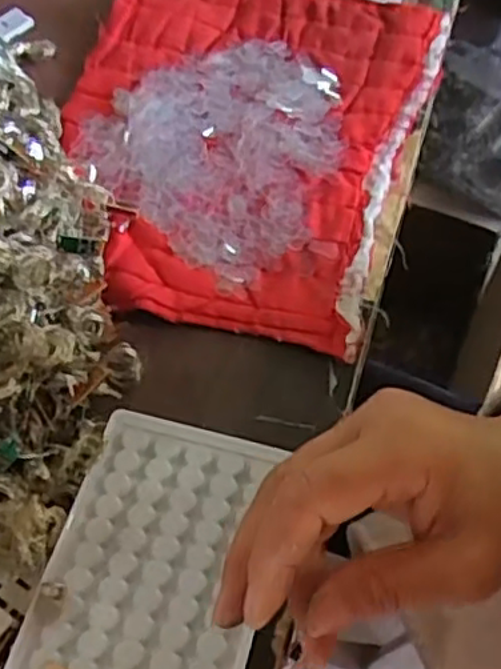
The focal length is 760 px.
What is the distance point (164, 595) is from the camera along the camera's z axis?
0.326 meters

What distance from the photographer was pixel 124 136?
0.487 meters

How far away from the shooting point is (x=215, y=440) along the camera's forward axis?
1.194 feet

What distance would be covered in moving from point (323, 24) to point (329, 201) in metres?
0.166

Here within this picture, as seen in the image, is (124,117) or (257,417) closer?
(257,417)

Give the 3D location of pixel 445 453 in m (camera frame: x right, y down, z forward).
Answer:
(0.064, 0.039, 0.240)

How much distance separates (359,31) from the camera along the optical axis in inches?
21.66

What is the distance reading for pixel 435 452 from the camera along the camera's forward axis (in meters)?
0.240

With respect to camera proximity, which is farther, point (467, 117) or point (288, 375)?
point (467, 117)

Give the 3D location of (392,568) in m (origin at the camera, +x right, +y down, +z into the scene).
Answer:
(0.048, 0.079, 0.248)

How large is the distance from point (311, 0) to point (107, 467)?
1.264 feet

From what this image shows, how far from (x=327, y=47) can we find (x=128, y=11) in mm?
139

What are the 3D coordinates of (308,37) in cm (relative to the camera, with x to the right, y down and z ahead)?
(4.3, -20.9, 54.6)

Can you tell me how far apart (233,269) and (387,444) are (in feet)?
0.696

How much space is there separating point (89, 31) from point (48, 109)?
0.266ft

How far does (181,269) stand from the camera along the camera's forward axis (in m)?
0.435

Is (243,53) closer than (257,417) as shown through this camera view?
No

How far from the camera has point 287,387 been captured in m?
0.405

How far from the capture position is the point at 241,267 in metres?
0.436

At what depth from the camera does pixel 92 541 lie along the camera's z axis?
13.36 inches

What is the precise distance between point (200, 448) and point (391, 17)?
0.364 metres

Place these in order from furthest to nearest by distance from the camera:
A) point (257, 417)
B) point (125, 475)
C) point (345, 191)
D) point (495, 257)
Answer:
point (495, 257)
point (345, 191)
point (257, 417)
point (125, 475)

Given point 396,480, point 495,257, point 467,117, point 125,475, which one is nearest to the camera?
point 396,480
